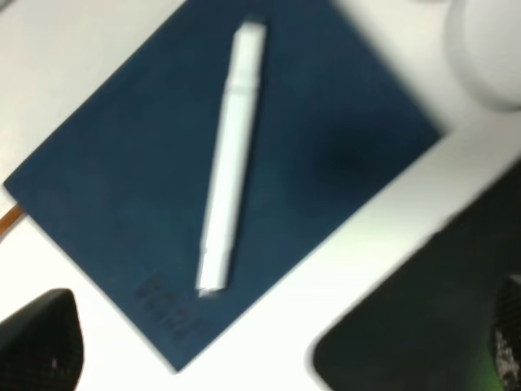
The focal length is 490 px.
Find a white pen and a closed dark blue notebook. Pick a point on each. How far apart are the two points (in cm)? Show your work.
White pen: at (232, 163), depth ≈ 29.6 cm
Closed dark blue notebook: at (123, 187), depth ≈ 30.8 cm
Offset across the image ≈ 7.0 cm
Depth offset = 30.8 − 29.6 = 1.2 cm
Total distance = √(offset across the image² + depth offset²) = √(7.0² + 1.2²) = 7.1 cm
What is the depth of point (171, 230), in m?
0.311
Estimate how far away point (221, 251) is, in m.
0.300
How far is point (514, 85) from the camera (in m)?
0.310
